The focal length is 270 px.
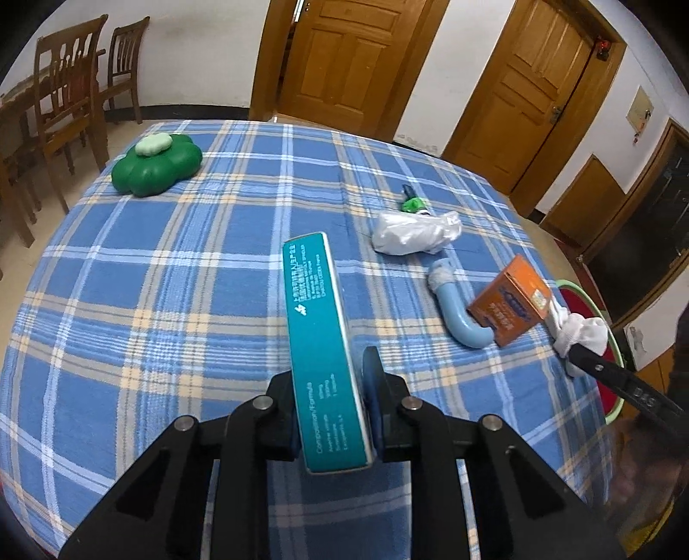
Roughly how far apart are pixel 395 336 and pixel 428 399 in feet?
0.150

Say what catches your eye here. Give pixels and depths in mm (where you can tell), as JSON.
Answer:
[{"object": "white cloth wad", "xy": [579, 332]}, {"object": "teal box", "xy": [327, 345], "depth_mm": 87}, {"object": "orange box", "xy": [510, 302], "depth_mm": 157}]

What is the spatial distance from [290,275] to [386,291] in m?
0.095

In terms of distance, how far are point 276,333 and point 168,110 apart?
2209 mm

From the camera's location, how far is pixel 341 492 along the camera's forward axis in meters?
0.101

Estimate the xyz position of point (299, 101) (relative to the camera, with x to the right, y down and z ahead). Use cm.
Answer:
(-31.1, -137.7, 161.9)

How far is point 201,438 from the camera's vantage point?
0.205ft

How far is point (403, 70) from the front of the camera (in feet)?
3.972

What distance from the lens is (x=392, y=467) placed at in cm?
11.3

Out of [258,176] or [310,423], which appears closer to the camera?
[310,423]

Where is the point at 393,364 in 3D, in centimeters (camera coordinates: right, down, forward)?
(3.1, 4.8, 15.2)

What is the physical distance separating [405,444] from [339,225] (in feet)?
0.580

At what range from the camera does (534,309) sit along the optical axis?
0.144 m

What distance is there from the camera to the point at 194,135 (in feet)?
0.855

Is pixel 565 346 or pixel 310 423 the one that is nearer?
pixel 310 423

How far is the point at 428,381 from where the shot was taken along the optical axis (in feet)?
0.490

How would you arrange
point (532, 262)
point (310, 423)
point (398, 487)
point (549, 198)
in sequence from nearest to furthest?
point (310, 423)
point (398, 487)
point (532, 262)
point (549, 198)

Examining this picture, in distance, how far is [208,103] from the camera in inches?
53.98
